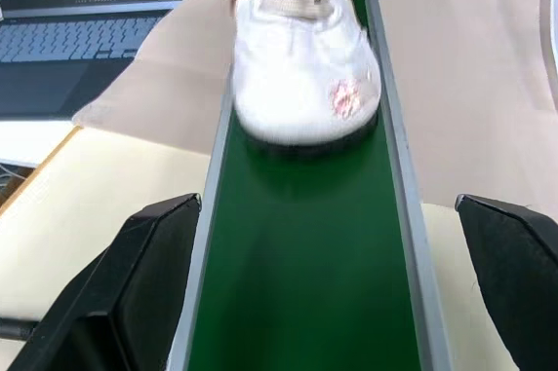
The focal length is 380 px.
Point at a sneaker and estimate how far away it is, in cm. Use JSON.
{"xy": [305, 68], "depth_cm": 15.8}
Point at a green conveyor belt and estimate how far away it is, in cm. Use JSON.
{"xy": [303, 318], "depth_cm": 12.6}
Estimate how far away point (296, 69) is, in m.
0.16
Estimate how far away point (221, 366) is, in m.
0.12
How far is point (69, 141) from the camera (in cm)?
28.6
